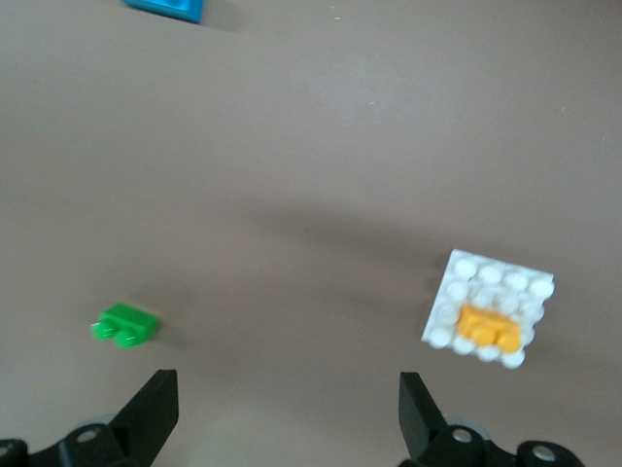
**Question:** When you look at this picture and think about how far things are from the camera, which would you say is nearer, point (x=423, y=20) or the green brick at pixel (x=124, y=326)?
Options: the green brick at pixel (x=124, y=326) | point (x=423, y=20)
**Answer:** point (x=423, y=20)

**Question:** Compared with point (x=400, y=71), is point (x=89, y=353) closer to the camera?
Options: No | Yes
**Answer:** No

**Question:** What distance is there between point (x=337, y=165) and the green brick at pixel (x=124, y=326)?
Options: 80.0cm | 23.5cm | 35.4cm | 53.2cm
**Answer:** 35.4cm

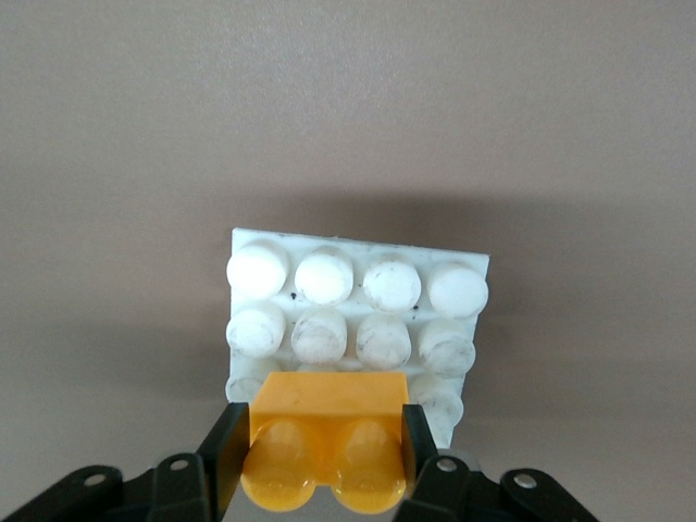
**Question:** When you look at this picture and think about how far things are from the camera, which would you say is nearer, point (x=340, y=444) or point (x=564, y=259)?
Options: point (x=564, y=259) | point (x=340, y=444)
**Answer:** point (x=340, y=444)

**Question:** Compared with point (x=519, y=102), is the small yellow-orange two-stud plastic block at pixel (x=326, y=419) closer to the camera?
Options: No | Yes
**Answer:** Yes

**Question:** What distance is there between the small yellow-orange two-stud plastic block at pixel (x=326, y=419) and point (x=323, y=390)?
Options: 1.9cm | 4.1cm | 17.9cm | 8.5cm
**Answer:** 1.9cm

